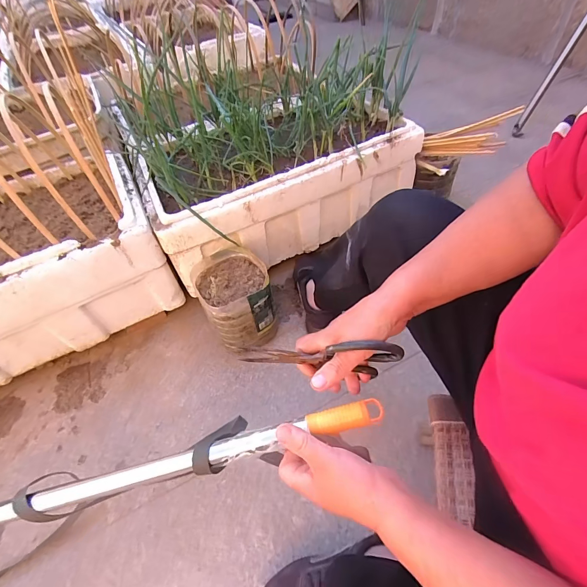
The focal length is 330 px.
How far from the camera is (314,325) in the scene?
0.76 m

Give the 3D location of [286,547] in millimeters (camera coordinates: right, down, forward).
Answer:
(-11, 423, 543)

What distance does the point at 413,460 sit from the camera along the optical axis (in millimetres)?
615

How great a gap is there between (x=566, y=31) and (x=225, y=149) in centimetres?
205.4

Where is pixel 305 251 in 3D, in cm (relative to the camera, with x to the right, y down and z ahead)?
(3.4, -11.7, 91.4)

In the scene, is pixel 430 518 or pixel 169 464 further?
pixel 169 464

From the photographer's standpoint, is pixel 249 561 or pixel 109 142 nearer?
pixel 249 561

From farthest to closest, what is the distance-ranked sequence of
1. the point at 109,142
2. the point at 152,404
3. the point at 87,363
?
the point at 109,142 → the point at 87,363 → the point at 152,404

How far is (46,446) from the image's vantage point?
68.8 centimetres

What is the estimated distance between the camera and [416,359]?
29.16 inches

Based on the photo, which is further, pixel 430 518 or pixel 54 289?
pixel 54 289

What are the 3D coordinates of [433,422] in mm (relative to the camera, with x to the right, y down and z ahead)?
(214, 198, 501)

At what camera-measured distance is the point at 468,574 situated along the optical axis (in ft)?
0.77

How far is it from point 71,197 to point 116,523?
0.69 m

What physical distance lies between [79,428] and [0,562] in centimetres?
22.8

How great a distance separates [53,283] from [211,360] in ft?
1.15

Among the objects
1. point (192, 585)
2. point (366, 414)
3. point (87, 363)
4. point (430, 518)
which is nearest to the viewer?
point (430, 518)

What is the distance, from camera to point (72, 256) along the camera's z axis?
23.62 inches

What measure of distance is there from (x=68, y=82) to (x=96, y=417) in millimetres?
971

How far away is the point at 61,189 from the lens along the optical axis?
0.79 meters

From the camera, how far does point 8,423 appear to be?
724 millimetres

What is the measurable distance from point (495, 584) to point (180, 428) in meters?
0.60

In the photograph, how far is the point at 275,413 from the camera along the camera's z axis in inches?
26.92
